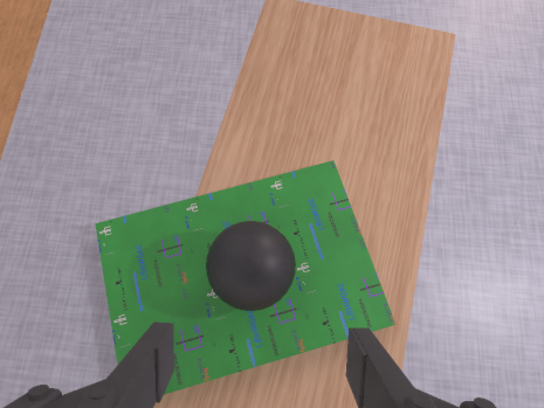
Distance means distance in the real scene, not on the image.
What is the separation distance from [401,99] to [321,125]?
0.088m

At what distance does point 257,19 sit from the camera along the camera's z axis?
0.406 metres

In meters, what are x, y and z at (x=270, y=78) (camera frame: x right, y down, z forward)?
(-0.002, -0.129, 0.380)

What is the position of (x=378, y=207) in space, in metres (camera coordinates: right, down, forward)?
(0.098, 0.004, 0.335)

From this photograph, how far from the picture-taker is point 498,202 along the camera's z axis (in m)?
0.341

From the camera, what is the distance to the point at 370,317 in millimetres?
288

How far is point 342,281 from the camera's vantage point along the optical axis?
29.7 cm

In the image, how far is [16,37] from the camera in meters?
1.362

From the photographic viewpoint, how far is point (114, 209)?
32.8cm

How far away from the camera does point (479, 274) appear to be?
31.8cm

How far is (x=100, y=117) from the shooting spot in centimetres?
36.0
